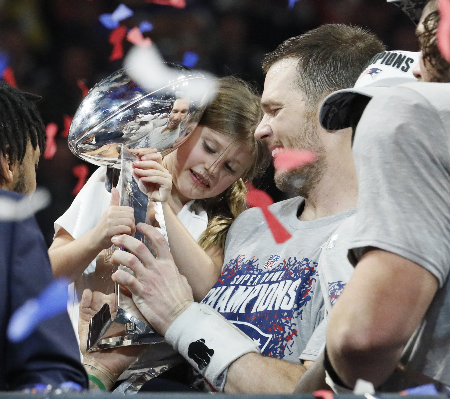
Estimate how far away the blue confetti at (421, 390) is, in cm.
414.7
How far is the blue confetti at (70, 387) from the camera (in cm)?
417.2
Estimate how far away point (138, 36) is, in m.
4.93
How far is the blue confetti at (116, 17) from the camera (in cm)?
494.9
